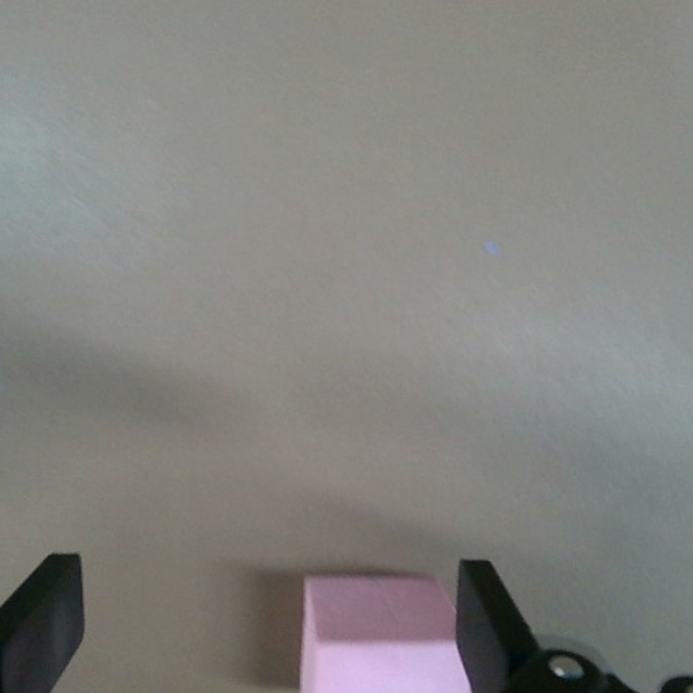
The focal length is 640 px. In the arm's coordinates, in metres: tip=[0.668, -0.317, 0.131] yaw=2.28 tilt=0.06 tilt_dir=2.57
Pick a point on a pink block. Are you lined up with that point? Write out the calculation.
Pink block: pixel (384, 677)
Spot straight below the gripper: (272, 463)
Offset right in the image ~ 0.042 m
Offset up in the image ~ -0.074 m
Image right, in the arm's axes = (cos(yaw), sin(yaw)) = (cos(2.28), sin(2.28)) = (-0.651, 0.759)
Image up, in the arm's axes = (-sin(yaw), cos(yaw)) = (-0.759, -0.651)
Move = offset right * image right + offset up * image up = 0.042 * (-0.651, 0.759) + (-0.074) * (-0.759, -0.651) = (0.029, 0.080) m
Target = tip + move = (0.668, -0.317) + (0.029, 0.080) = (0.697, -0.237) m
Length of the move = sqrt(0.029**2 + 0.080**2) = 0.085 m
Lined up (within 0.02 m)? 0.085 >= 0.02, so no
